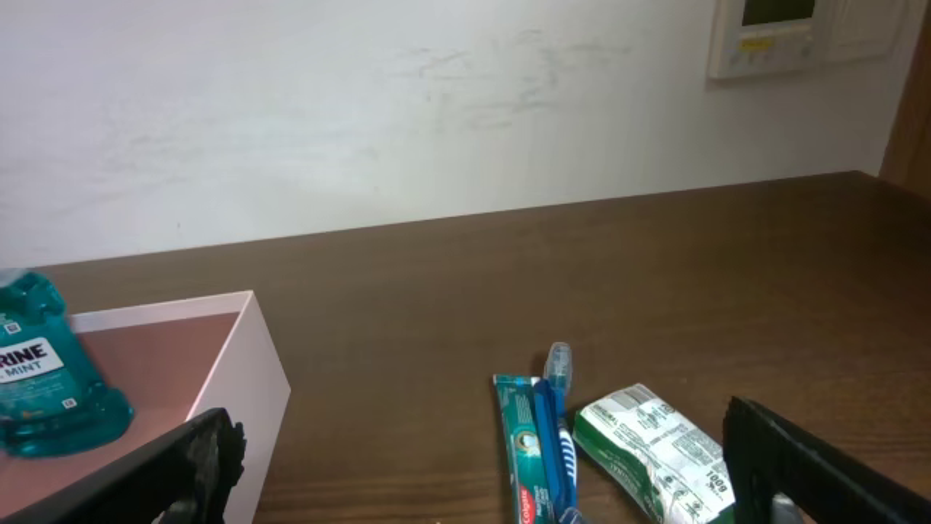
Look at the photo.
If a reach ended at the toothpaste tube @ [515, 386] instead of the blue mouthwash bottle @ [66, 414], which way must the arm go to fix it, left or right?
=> left
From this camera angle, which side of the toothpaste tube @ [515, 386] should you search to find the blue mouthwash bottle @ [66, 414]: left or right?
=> left
